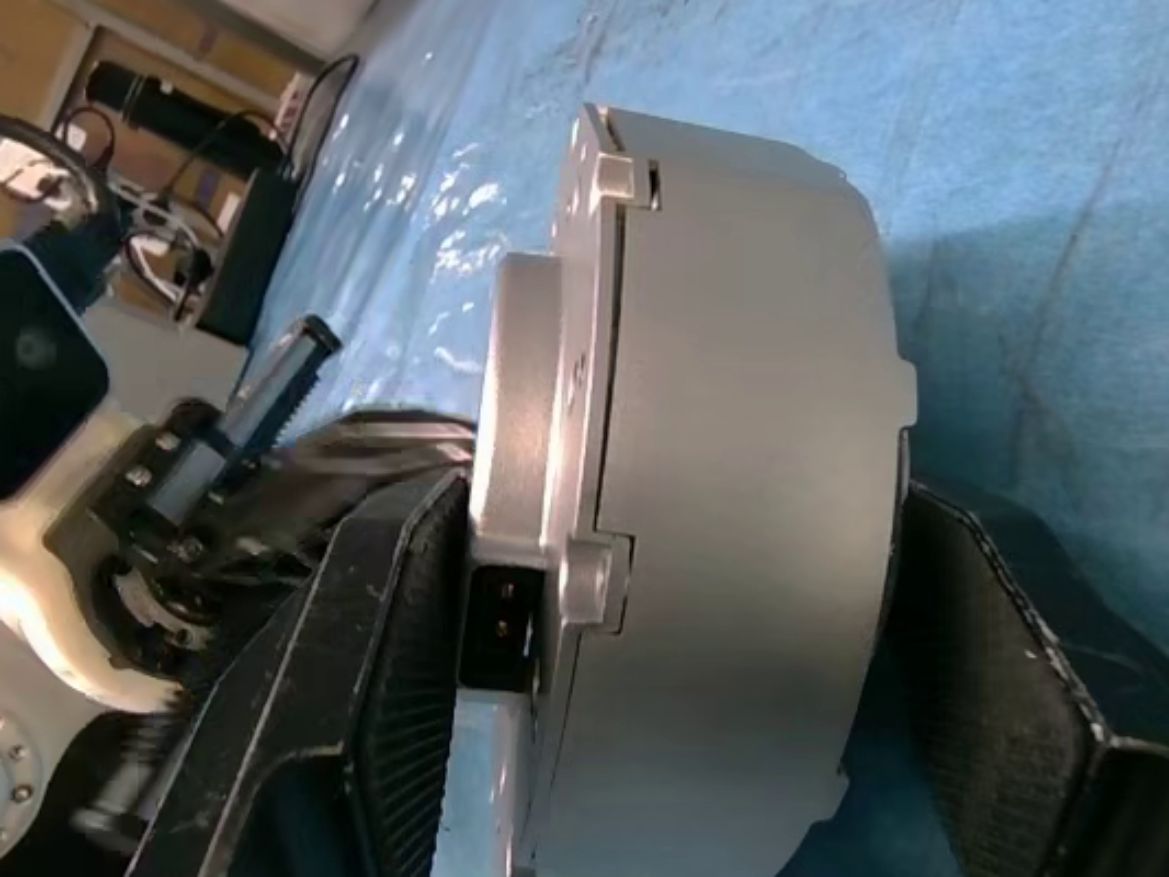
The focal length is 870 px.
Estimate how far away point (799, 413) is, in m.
0.08
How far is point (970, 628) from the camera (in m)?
0.08
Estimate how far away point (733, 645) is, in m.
0.08
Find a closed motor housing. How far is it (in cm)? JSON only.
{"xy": [720, 520], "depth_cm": 7.5}
